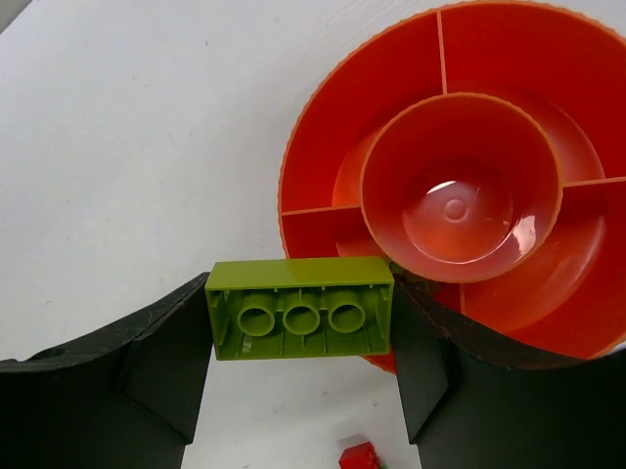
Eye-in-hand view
1. quick one: in the image, would the lime brick seen at x=300, y=308 go down or up to get to the orange-red divided bowl seen at x=323, y=137?
up
2. Looking at this image, if the gripper moves 4.5 centimeters forward, will the fingertips travel beyond the orange-red divided bowl seen at x=323, y=137?
No
